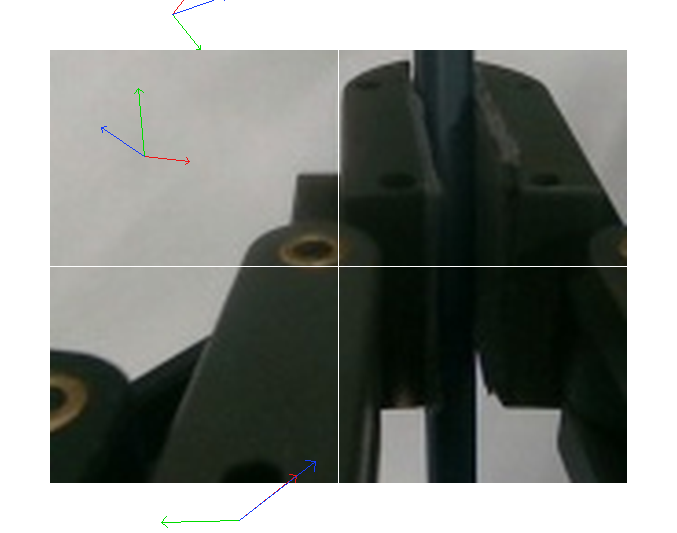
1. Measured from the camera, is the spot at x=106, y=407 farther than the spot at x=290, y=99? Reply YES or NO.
NO
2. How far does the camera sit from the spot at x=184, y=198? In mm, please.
218 millimeters, roughly.
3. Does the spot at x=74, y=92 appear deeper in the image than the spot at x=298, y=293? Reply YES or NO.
YES
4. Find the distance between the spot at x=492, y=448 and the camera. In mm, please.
Looks like 189 millimeters.
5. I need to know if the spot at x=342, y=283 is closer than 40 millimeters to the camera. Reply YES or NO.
NO
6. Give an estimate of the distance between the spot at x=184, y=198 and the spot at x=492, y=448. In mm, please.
Estimated: 103 millimeters.
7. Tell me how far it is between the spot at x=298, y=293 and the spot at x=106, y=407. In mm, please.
My estimate is 19 millimeters.
